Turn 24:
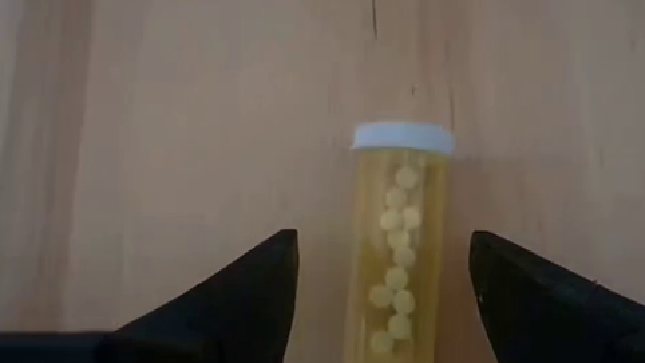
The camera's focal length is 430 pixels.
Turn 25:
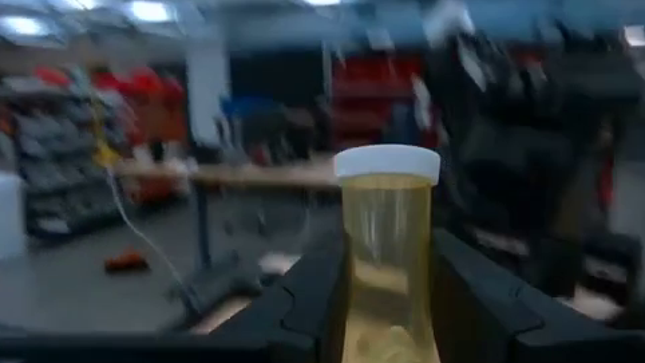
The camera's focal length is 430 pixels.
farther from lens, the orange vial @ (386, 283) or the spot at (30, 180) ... The spot at (30, 180)
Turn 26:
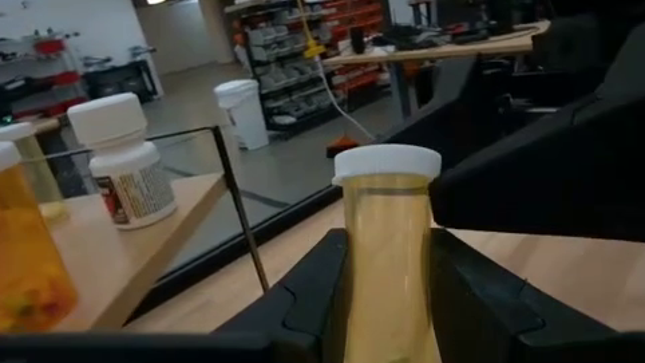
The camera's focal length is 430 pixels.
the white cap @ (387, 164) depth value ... 9.5 cm
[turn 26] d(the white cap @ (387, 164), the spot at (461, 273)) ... 2.9 cm
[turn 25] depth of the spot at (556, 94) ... 29.6 cm
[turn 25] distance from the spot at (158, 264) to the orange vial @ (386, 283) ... 323.9 cm
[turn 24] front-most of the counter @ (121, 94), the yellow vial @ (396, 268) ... The yellow vial
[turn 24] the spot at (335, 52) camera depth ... 13.8 cm
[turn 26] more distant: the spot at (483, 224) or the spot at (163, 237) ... The spot at (163, 237)
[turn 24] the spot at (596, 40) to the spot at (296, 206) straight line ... 10.5 cm
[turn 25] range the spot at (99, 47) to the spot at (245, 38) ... 158.8 cm
